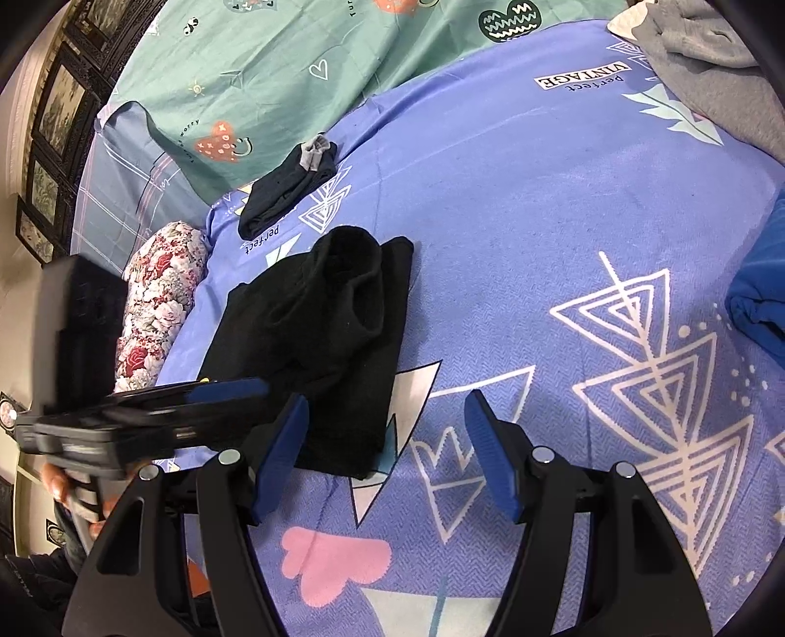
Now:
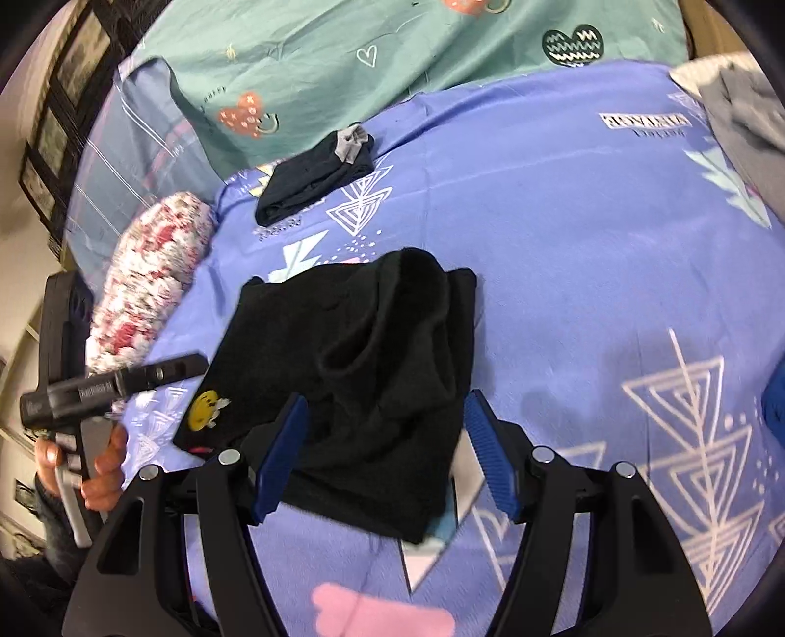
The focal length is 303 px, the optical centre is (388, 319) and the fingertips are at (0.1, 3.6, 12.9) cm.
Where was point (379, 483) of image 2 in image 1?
[330, 430]
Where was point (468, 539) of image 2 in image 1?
[406, 470]
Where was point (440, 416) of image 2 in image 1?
[374, 362]
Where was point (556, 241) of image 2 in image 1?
[490, 198]
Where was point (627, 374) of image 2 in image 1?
[556, 300]
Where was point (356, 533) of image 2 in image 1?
[315, 477]
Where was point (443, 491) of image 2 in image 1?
[384, 427]
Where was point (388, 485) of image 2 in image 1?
[337, 431]
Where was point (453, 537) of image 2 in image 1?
[393, 469]
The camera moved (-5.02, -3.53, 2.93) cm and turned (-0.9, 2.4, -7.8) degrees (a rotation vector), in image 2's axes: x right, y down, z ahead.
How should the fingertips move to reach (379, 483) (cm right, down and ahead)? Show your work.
Same point in image 1: (330, 430)
Lens distortion: significant, but it mostly cancels in the depth
With the camera's turn undone = (330, 430) rotated by (0.9, -2.4, 7.8) degrees = (303, 416)
Disparity in x = 303 − 379 = -76 px
Pixels from centre = 303 − 388 = -85 px
Depth = (focal length × move right − pixels from centre × move ahead) / disparity = (303 × (-5.02) − (-85) × 2.93) / (-76) = (-1521.06 − (-249.05)) / (-76) = -1272.01 / (-76) = 16.7 cm
Right of the camera ≈ -0.6 cm
Down from the camera ≈ 10.1 cm
Offset = (right, down, depth) − fingertips = (-0.6, 10.1, 16.7) − (0.1, 3.6, 12.9) = (-0.7, 6.5, 3.8) cm
Is that point where the fingertips would close? no
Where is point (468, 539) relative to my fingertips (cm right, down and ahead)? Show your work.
Same point in image 1: (406, 470)
Lens distortion: too large to triangulate
Estimated depth ≈ 12.6 cm
Right of the camera ≈ 4.3 cm
Down from the camera ≈ 11.8 cm
Offset = (right, down, depth) − fingertips = (4.3, 11.8, 12.6) − (0.1, 3.6, 12.9) = (4.2, 8.2, -0.3) cm
Is that point where the fingertips would close? no
